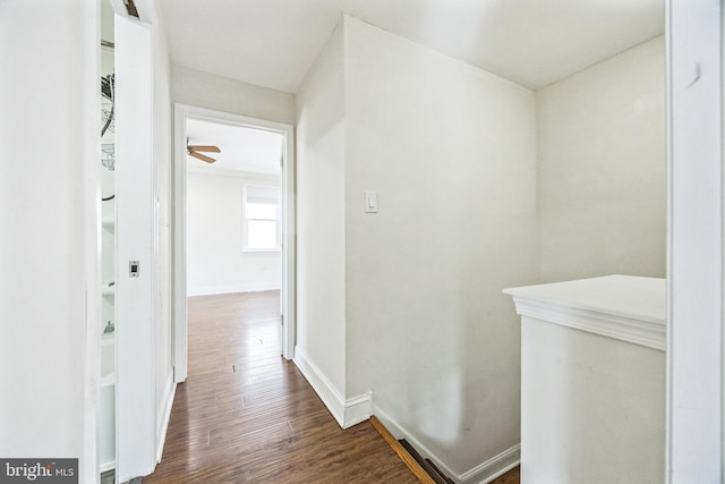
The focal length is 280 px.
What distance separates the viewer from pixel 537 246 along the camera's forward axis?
8.28 ft

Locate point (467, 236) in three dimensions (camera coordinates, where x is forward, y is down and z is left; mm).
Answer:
(2064, -42, -782)

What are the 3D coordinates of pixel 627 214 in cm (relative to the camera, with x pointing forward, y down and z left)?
(200, -20, -192)

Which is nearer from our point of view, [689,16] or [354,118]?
[689,16]

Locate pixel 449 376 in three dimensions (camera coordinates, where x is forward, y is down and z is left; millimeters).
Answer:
(1929, 940, -604)

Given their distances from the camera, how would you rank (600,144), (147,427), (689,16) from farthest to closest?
(600,144)
(147,427)
(689,16)

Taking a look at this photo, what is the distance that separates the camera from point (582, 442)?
788 mm

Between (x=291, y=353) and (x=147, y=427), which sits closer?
(x=147, y=427)

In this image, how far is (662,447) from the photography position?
2.12ft

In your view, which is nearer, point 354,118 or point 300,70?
point 354,118

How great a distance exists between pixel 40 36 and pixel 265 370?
7.59 ft

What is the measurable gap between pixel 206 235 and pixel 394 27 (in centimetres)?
504

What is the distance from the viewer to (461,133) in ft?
6.70

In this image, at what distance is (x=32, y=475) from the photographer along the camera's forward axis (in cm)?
42

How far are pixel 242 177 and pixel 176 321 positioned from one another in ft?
13.6

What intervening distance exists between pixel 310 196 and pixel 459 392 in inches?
70.7

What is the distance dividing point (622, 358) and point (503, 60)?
7.12 ft

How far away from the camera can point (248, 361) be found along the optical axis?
2447mm

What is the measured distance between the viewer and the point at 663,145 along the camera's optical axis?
71.3 inches

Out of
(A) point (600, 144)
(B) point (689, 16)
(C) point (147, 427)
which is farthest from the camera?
(A) point (600, 144)

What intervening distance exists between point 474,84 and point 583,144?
1.02 m

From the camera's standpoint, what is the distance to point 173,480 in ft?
4.01

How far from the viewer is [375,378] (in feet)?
5.43
